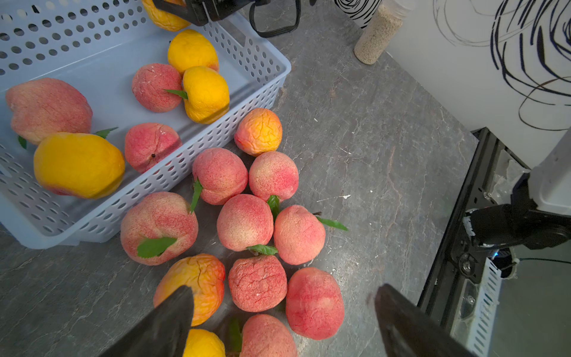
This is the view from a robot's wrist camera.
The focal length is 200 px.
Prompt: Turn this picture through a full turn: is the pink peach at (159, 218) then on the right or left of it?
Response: left

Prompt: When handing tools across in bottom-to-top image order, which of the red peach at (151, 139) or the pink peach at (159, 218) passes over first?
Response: the pink peach

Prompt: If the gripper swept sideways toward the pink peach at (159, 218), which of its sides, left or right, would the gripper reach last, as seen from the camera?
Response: left

